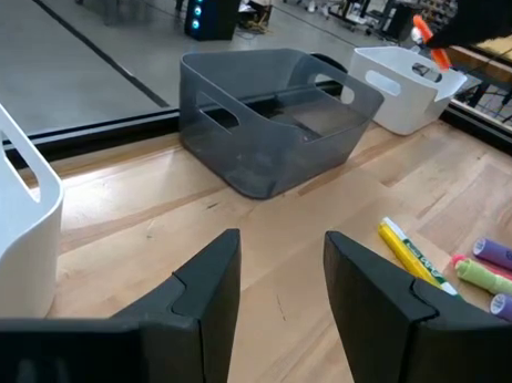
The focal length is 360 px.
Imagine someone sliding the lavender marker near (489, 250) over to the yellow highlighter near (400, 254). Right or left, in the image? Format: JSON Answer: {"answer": "left"}
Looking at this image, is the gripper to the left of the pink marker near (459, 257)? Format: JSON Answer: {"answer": true}
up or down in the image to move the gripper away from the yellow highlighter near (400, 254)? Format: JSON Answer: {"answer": "up"}
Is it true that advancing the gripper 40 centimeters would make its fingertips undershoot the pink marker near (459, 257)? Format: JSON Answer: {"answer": false}
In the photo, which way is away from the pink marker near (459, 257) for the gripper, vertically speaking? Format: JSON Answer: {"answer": "up"}
